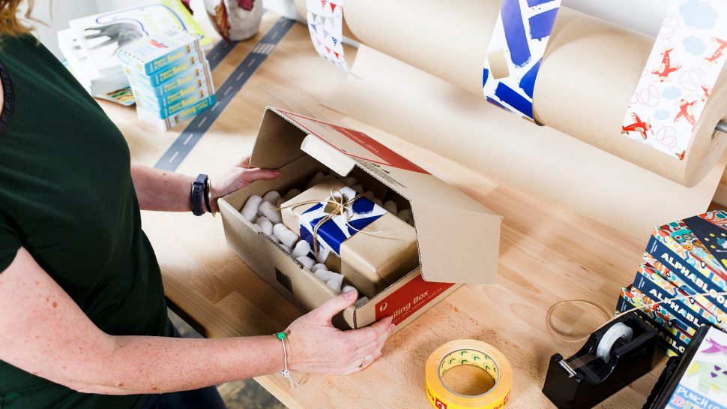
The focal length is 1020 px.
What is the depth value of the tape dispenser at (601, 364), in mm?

Around 1266 millimetres.

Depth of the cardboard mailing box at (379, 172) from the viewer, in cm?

I'd say 134.2 centimetres.

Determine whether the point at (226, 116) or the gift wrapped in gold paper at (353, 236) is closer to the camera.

The gift wrapped in gold paper at (353, 236), I think.

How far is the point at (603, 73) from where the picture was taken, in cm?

Around 127.9 centimetres.

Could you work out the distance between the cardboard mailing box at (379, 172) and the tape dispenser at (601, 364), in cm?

About 37.1 centimetres.

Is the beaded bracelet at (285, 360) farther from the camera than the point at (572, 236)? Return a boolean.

False

